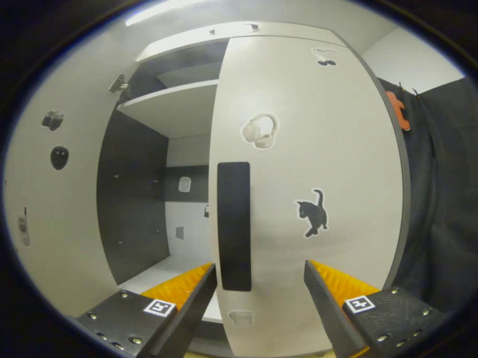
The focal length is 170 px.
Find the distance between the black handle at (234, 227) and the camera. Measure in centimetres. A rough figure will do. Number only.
14
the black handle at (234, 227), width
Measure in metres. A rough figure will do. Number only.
0.03
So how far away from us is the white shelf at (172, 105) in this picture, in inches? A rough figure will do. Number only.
11
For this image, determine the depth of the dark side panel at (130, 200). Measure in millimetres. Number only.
306
